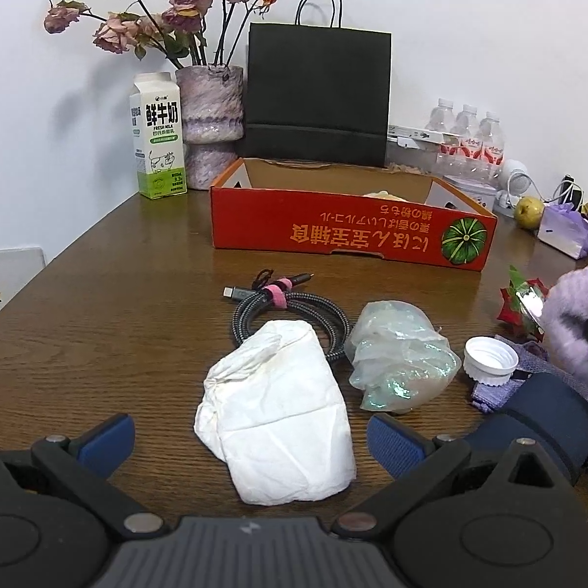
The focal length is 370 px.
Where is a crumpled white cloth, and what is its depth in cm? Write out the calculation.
Position in the image: (278, 416)
Edges: (207, 447), (340, 392)
Size in the image = sqrt((340 - 207)^2 + (447 - 392)^2) = 144 px
Real size: about 7.7 cm
Distance = focal length * real size / size in the image = 370 * 7.7 / 144 = 19.8 cm
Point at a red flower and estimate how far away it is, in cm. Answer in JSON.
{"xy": [520, 303], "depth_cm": 26.0}
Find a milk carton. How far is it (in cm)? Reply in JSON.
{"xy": [158, 136], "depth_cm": 55.4}
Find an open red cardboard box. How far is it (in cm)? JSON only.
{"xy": [351, 229], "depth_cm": 37.1}
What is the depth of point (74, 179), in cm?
75.7
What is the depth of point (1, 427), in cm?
18.8
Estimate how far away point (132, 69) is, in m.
0.611
